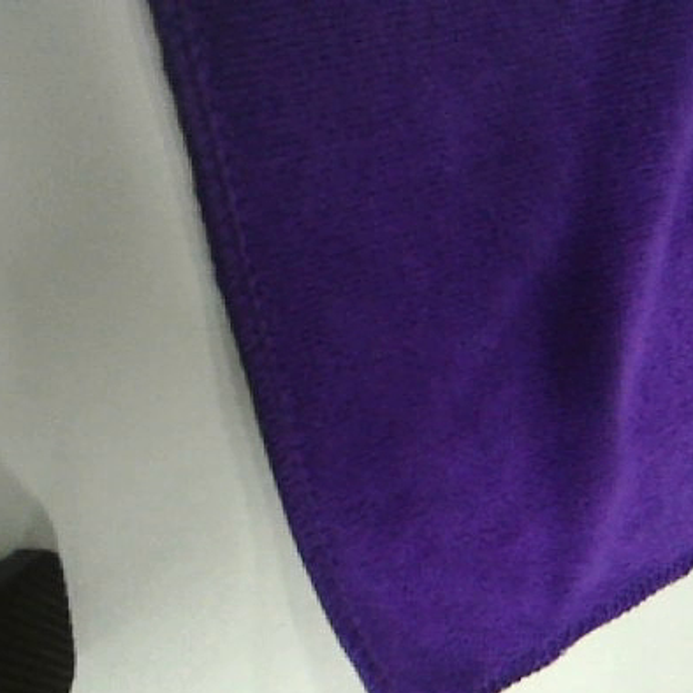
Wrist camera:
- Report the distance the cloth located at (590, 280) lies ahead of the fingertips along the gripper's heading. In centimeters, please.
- around 5.1 cm
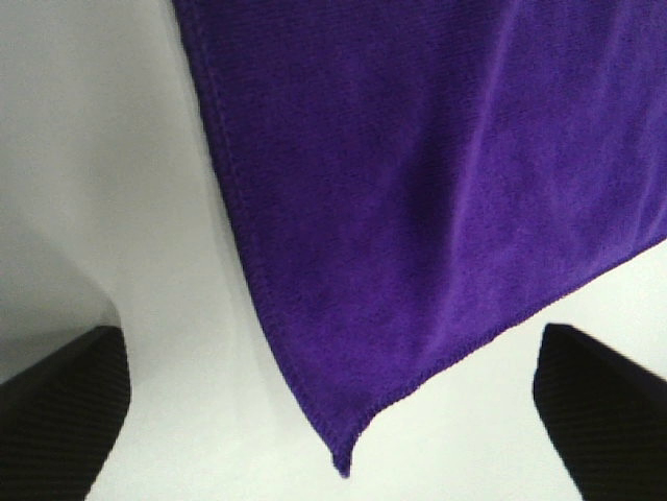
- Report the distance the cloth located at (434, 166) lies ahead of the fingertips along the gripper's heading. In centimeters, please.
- around 5.1 cm
